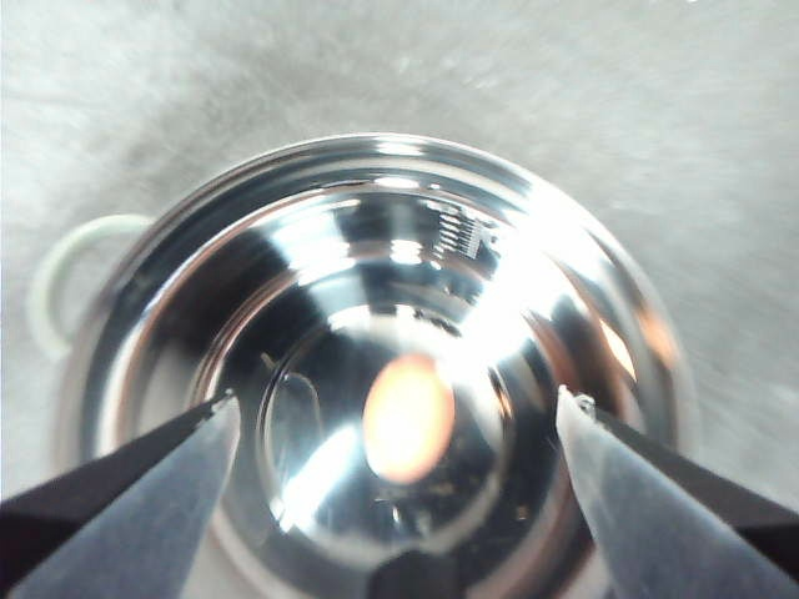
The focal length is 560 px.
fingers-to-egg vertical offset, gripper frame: Down: 3.2 inches
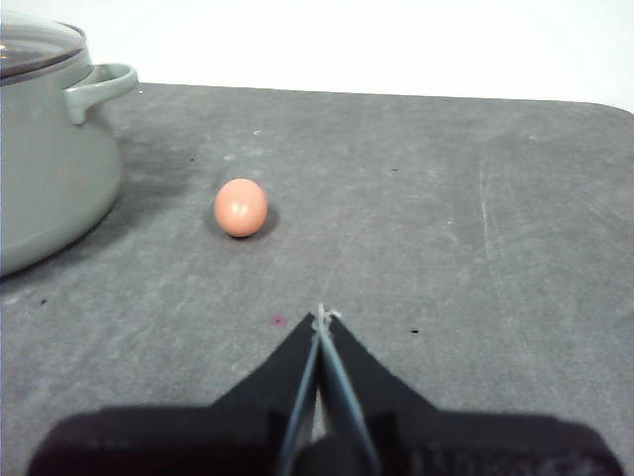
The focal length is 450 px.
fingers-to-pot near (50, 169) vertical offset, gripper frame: Up: 0.3 inches
